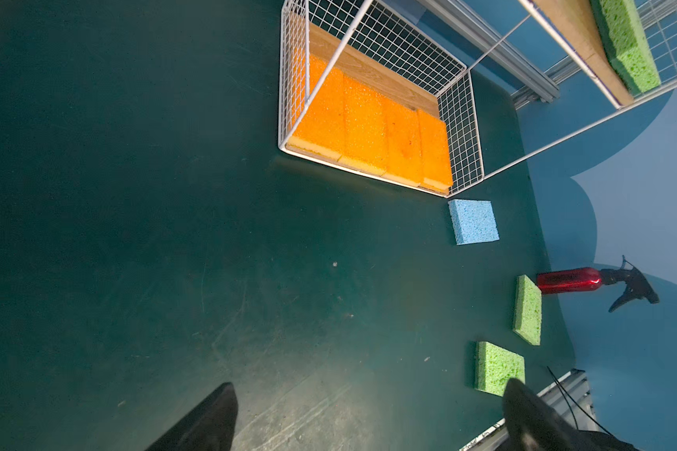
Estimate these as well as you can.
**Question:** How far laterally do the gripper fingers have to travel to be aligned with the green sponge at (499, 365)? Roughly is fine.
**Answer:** 22 cm right.

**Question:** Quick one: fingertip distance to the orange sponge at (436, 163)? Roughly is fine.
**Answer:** 39 cm.

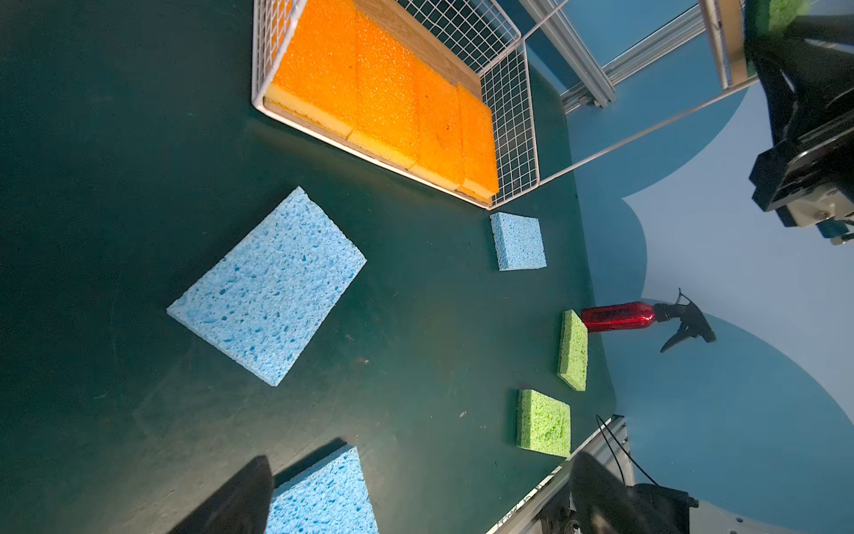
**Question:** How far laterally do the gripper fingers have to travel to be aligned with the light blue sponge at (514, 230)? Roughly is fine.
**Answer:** 14 cm right.

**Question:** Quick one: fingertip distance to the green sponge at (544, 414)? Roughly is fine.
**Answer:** 37 cm.

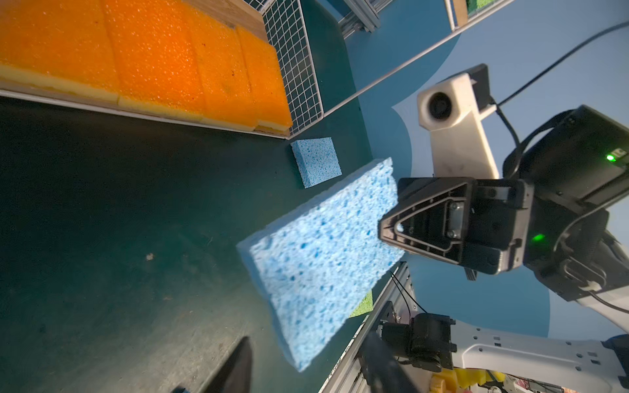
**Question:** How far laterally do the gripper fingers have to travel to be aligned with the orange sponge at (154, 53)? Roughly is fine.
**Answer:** 14 cm left.

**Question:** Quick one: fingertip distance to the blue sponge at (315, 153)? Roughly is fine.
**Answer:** 35 cm.

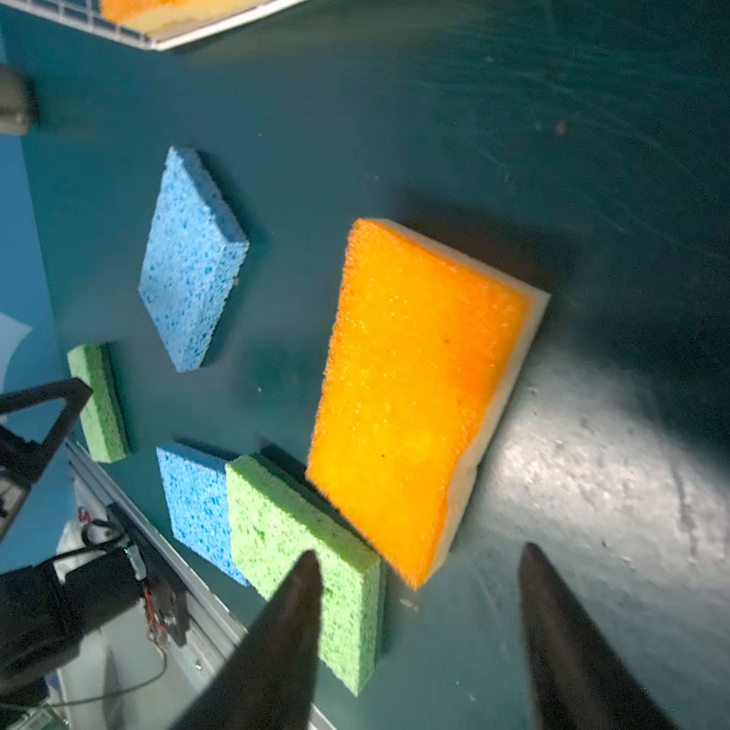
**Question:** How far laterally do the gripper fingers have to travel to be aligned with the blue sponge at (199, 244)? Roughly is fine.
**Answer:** 12 cm left.

